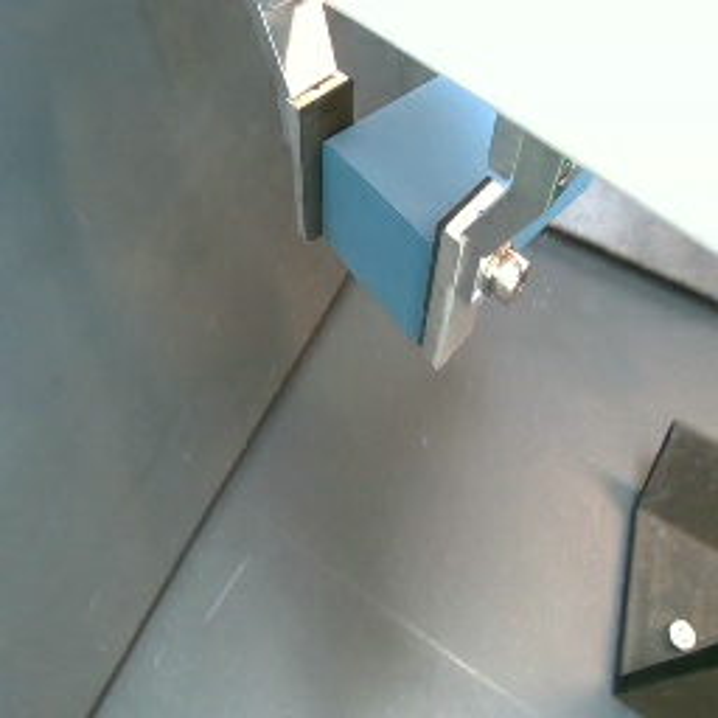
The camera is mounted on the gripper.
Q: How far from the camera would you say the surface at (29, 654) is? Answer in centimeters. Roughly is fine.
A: 18 cm.
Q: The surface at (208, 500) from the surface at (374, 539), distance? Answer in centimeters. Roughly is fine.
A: 9 cm.
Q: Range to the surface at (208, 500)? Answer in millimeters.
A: 233 mm.
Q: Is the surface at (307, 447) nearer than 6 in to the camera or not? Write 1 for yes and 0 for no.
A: 0
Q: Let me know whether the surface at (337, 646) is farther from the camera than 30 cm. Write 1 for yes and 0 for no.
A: 0
